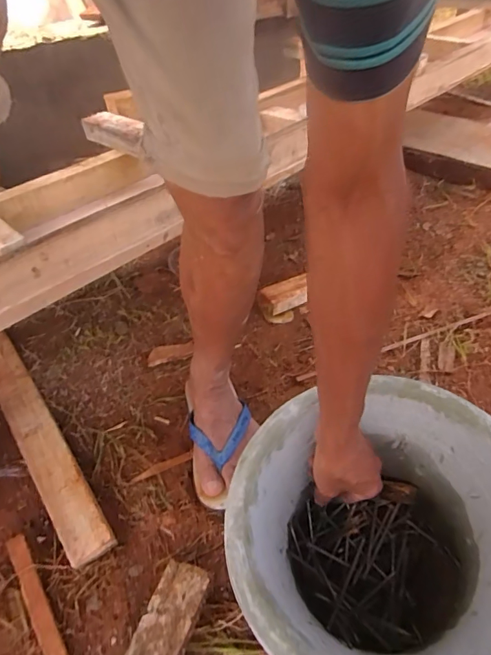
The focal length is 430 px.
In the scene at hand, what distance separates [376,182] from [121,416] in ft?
1.99

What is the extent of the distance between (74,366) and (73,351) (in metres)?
0.03

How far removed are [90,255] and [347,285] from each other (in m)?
0.44

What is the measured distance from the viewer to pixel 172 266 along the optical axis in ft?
3.37

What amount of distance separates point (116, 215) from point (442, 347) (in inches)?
24.17

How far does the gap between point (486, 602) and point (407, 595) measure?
9.0 cm

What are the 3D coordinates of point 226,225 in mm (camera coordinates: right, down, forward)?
(-17, -91, 390)

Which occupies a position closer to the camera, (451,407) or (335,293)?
(335,293)

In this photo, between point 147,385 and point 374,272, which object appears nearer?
point 374,272

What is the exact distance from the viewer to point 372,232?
283mm

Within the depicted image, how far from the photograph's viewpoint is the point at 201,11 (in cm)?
31.6

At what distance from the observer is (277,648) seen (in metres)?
0.34

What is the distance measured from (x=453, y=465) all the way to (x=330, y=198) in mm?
348

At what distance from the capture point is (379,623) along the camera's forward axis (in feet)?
1.48

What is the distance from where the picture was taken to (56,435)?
686 mm

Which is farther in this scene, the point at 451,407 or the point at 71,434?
the point at 71,434

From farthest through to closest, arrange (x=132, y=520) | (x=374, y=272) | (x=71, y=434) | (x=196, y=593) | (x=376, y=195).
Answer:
(x=71, y=434)
(x=132, y=520)
(x=196, y=593)
(x=374, y=272)
(x=376, y=195)

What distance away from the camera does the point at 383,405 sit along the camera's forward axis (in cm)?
48.5

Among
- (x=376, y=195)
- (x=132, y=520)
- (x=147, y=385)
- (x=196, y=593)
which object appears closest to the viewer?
(x=376, y=195)

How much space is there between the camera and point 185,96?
329 millimetres

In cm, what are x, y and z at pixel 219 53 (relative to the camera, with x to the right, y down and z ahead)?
(-1.9, -20.2, 32.3)

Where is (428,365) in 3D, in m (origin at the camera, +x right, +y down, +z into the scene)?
(0.335, 0.070, 0.781)

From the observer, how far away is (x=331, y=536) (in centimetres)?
50.9
